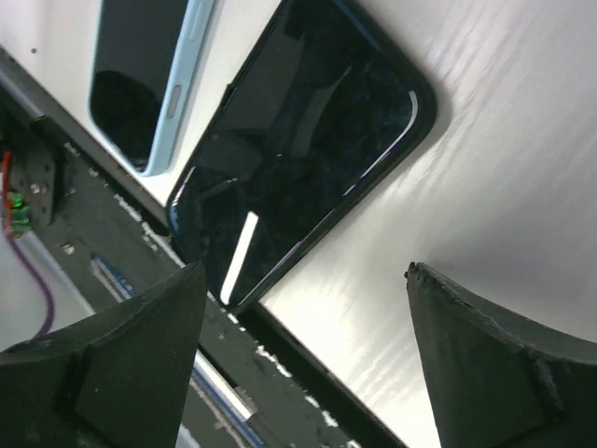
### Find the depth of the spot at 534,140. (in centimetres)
12.0 centimetres, roughly.

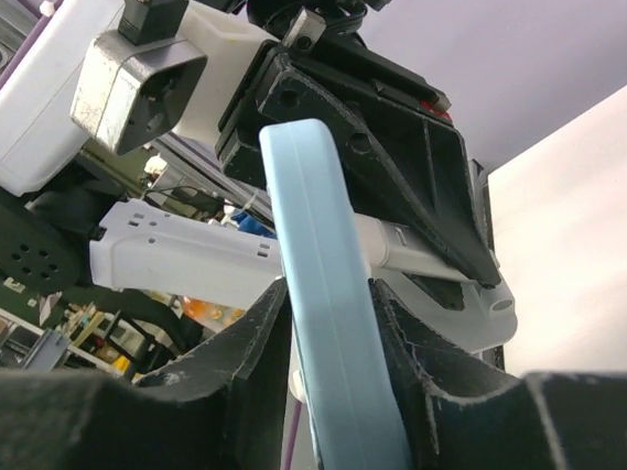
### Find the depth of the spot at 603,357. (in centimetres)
33.2 centimetres, roughly.

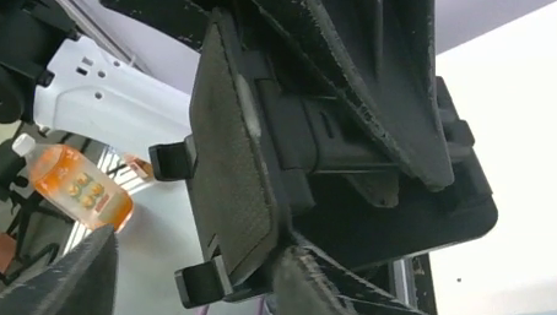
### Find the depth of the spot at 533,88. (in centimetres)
53.7 centimetres, roughly.

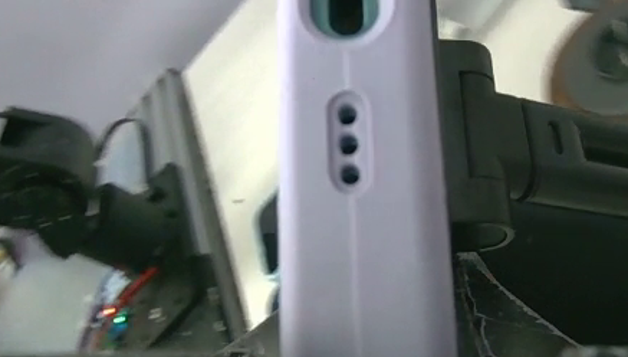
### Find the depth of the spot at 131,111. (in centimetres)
81.6 centimetres, roughly.

